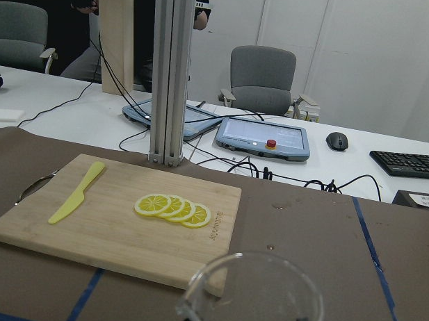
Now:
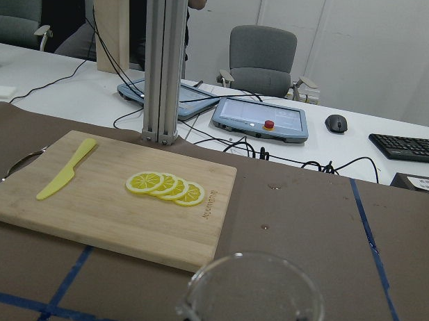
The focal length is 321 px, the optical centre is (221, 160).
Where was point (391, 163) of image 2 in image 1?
[393, 180]
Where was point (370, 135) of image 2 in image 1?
[371, 152]
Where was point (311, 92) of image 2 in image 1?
[311, 108]
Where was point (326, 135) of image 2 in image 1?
[327, 153]
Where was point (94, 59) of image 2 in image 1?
[100, 81]
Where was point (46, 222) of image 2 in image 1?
[58, 246]
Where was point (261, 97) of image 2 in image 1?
[262, 116]
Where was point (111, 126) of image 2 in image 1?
[117, 148]
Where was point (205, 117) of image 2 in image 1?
[208, 136]
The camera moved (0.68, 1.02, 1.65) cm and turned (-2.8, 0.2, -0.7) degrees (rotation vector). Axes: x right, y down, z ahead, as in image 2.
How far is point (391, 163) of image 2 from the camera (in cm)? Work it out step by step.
Match in image 1: (393, 180)
Lens distortion: small
Without the rotation = (393, 180) rotated by (2.8, -0.2, 0.7) degrees = (391, 166)
Parallax in y = 166 - 163 = 3 px, too small to triangulate
Estimated depth: about 96.4 cm
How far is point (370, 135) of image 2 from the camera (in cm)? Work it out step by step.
Match in image 1: (371, 152)
Lens distortion: small
Without the rotation = (371, 152) rotated by (2.8, -0.2, 0.7) degrees = (370, 138)
Parallax in y = 138 - 135 = 3 px, too small to triangulate
Estimated depth: about 109.0 cm
